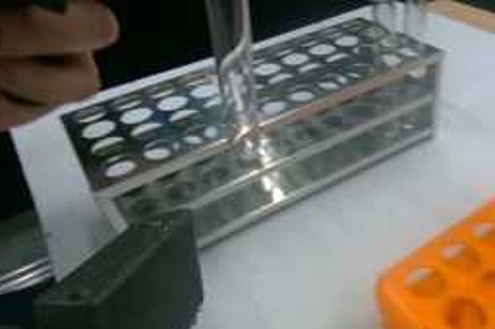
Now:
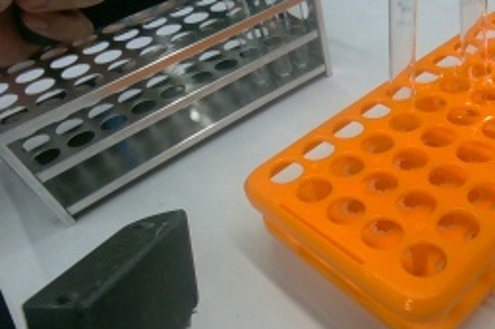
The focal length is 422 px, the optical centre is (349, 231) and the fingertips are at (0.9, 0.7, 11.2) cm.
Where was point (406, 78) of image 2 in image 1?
out of view
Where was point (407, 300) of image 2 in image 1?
out of view
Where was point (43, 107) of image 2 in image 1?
[151, 160]
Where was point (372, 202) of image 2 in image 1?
out of view
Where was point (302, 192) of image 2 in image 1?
[451, 315]
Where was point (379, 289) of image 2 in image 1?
out of view
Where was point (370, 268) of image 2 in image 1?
out of view
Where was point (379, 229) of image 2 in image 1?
out of view
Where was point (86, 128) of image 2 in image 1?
[184, 178]
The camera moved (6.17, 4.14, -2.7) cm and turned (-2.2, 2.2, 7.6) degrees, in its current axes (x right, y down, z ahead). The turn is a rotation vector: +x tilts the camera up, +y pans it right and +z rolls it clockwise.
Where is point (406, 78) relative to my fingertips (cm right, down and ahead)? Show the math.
Same point in image 1: out of view, so can't triangulate
Estimated depth: about 25.1 cm
Right of the camera = (x - centre x) * depth / focal length = (406 - 349) * 25.1 / 422 = 3.4 cm
Down from the camera = (y - centre y) * depth / focal length = (78 - 231) * 25.1 / 422 = -9.1 cm
Offset = (right, down, depth) - fingertips = (3.4, -9.1, 25.1) - (0.9, 0.7, 11.2) = (2.5, -9.8, 13.9) cm
If I closed now, would that point be between the fingertips? no
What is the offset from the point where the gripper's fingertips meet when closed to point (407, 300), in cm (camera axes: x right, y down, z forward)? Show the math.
Same point in image 1: out of view, so can't triangulate
Estimated depth: about 15.7 cm
Right of the camera = (x - centre x) * depth / focal length = (407 - 349) * 15.7 / 422 = 2.2 cm
Down from the camera = (y - centre y) * depth / focal length = (300 - 231) * 15.7 / 422 = 2.6 cm
Offset = (right, down, depth) - fingertips = (2.2, 2.6, 15.7) - (0.9, 0.7, 11.2) = (1.3, 1.9, 4.5) cm
If I closed now, would that point be between the fingertips? no
